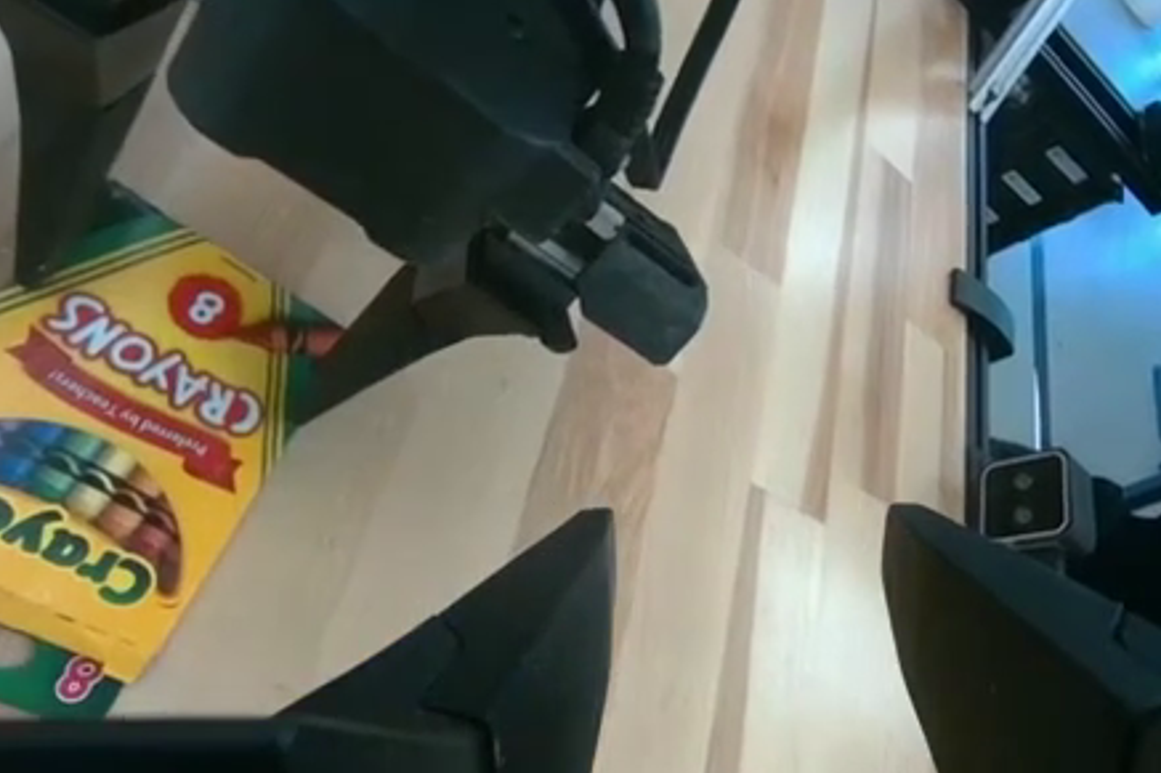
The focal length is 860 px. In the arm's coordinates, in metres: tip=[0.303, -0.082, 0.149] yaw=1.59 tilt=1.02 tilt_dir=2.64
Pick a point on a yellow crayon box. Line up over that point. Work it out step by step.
Yellow crayon box: pixel (49, 476)
Spot straight below the gripper: (338, 694)
Error right in the picture: about -0.075 m
Error up in the picture: about 0.035 m
Picture right, in the arm's axes = (cos(yaw), sin(yaw)) = (cos(1.59), sin(1.59)) = (-0.019, 1.000)
Picture up, in the arm's axes = (-sin(yaw), cos(yaw)) = (-1.000, -0.019)
Move = error right * picture right + error up * picture up = -0.075 * (-0.019, 1.000) + 0.035 * (-1.000, -0.019) = (-0.034, -0.076) m
Target = tip + move = (0.303, -0.082) + (-0.034, -0.076) = (0.269, -0.158) m
Distance to move = sqrt((-0.034)^2 + (-0.076)^2) = 0.083 m
Lined up to begin with (within 0.02 m)? 0.083 >= 0.02, so no
